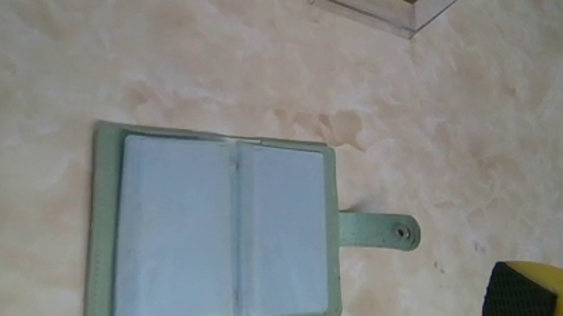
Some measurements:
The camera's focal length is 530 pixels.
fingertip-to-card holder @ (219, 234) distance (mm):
199
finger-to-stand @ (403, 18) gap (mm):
357
